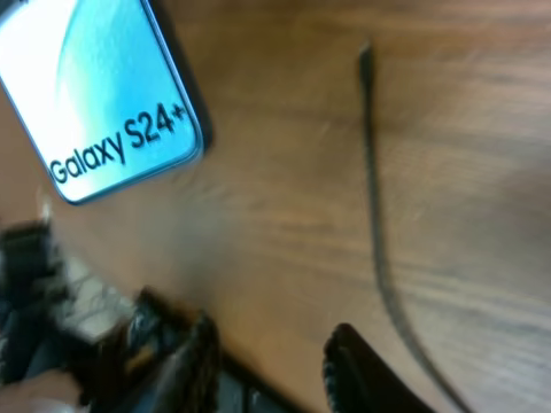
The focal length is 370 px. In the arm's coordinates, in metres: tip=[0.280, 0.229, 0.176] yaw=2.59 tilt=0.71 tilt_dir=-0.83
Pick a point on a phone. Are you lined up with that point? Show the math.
Phone: pixel (85, 55)
Going straight down, the gripper lands at: (471, 206)
Offset right in the picture ≈ -0.077 m
Offset up in the picture ≈ 0.074 m
Picture right, in the arm's axes = (cos(yaw), sin(yaw)) = (cos(2.59), sin(2.59)) = (-0.852, 0.524)
Picture up, in the arm's axes = (-sin(yaw), cos(yaw)) = (-0.524, -0.852)
Move = offset right · picture right + offset up · picture up = -0.077 · (-0.852, 0.524) + 0.074 · (-0.524, -0.852) = (0.027, -0.103) m
New position = tip + move = (0.280, 0.229) + (0.027, -0.103) = (0.307, 0.126) m
Distance to move = √(0.027² + (-0.103)²) = 0.106 m
Lined up (within 0.02 m)? 0.106 ≥ 0.02, so no
